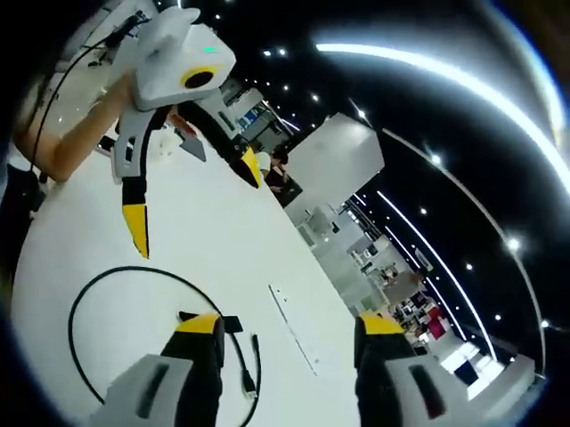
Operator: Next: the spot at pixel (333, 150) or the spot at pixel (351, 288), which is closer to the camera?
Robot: the spot at pixel (351, 288)
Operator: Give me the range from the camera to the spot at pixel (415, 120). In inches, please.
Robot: 77.7 inches
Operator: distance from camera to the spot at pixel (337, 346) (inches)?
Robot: 20.9 inches
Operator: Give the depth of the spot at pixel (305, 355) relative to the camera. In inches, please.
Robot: 15.2 inches
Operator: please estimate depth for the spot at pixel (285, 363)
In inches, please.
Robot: 12.6 inches
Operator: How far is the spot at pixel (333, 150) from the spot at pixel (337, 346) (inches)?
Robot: 120.5 inches
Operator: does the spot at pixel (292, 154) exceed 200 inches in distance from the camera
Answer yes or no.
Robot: no
